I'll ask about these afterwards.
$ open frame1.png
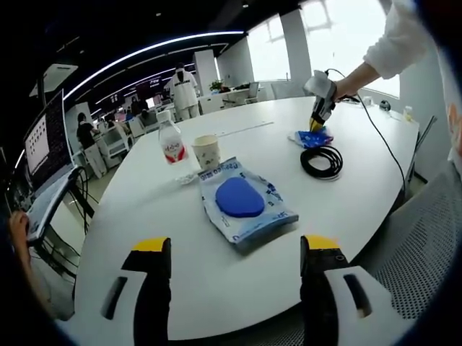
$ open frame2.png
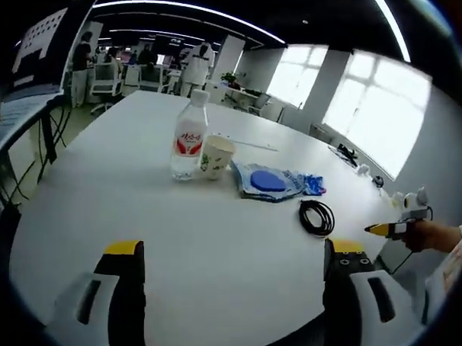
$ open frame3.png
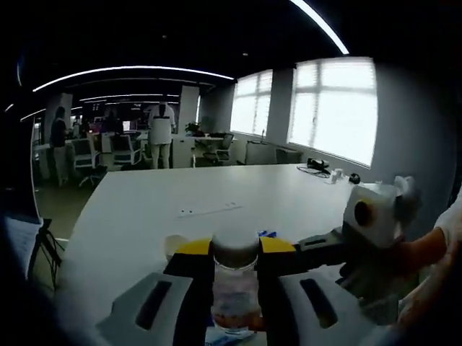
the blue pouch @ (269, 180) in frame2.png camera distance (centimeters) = 41.0
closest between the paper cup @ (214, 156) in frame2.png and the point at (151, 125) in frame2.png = paper cup @ (214, 156) in frame2.png
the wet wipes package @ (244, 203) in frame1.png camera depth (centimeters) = 25.4
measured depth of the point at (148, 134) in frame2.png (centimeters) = 42.0
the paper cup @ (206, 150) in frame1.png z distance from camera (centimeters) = 32.7
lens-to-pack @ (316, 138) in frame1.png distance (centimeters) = 40.8
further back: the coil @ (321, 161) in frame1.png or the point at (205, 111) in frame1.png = point at (205, 111) in frame1.png
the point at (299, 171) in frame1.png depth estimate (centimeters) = 31.6
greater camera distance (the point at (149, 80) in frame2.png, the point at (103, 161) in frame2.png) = point at (149, 80) in frame2.png
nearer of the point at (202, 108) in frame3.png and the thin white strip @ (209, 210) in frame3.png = thin white strip @ (209, 210) in frame3.png
